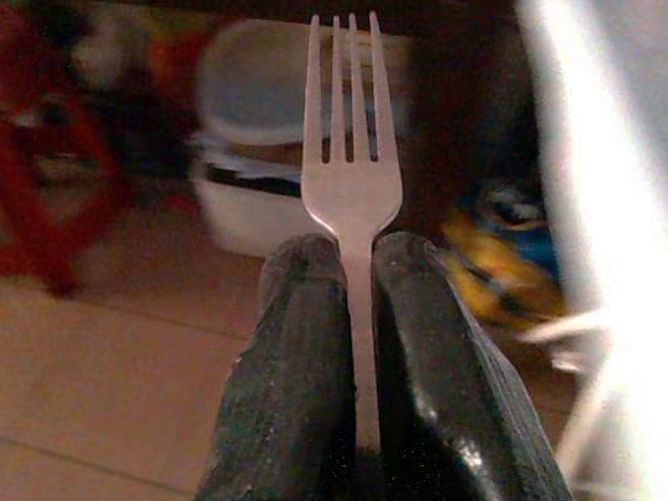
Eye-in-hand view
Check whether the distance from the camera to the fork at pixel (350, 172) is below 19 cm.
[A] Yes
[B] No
A
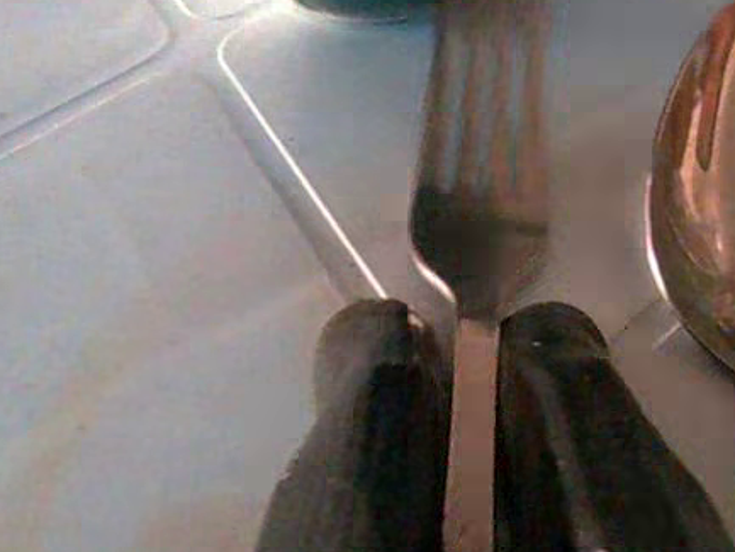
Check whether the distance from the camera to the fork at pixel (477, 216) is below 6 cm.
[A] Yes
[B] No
B
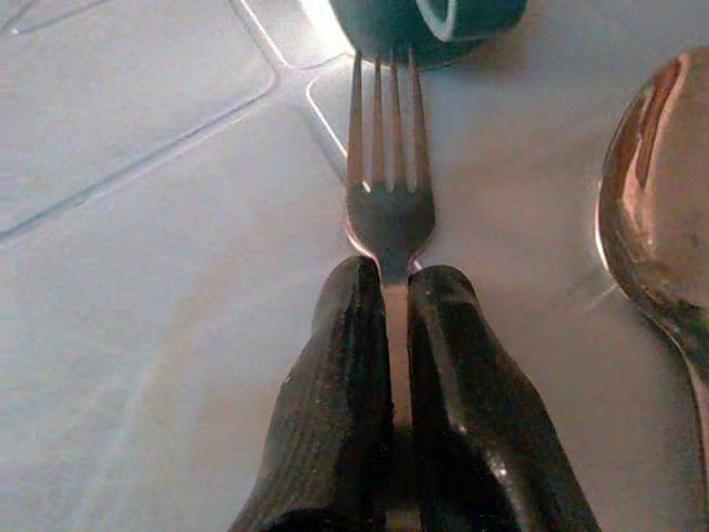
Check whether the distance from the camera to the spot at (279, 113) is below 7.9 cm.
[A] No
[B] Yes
A
